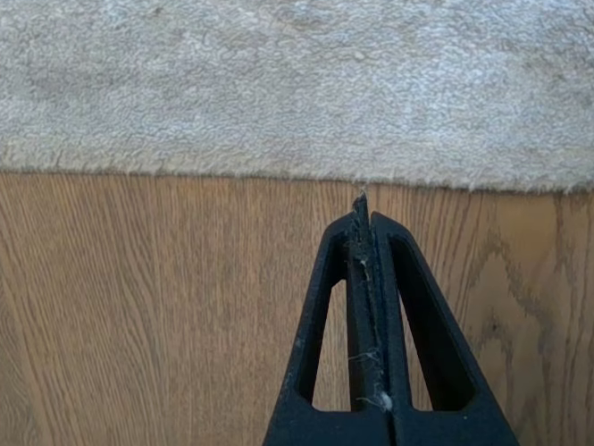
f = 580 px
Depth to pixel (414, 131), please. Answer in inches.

15.7 in

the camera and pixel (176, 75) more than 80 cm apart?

nope

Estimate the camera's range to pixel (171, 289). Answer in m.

0.475 m

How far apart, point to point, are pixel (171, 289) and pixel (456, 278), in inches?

9.2 in

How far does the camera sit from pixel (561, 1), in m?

0.366 m

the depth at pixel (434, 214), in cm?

44.1 cm

